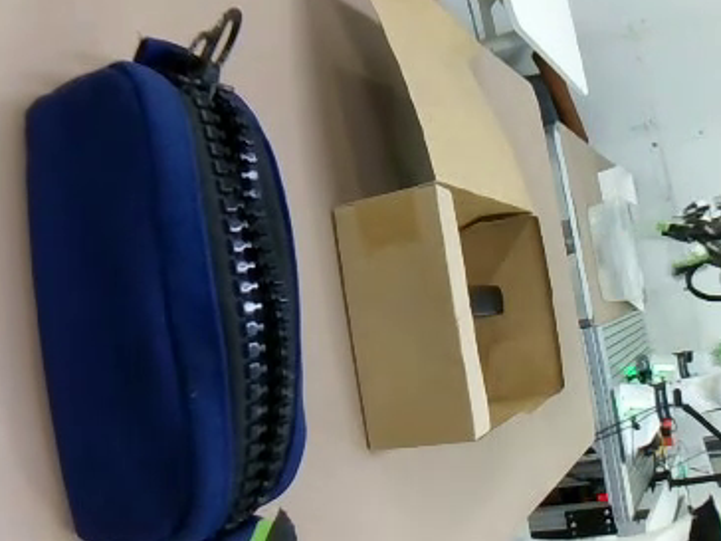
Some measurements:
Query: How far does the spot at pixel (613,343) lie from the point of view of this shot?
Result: 83.8in
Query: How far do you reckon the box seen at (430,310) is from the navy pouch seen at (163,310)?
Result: 10.2in
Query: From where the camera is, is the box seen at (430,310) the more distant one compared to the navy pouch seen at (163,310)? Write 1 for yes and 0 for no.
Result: 1
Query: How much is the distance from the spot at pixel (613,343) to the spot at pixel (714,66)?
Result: 70.8in
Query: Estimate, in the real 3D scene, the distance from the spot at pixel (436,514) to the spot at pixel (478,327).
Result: 8.1in
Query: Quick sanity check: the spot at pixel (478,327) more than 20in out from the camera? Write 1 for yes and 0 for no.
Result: 1
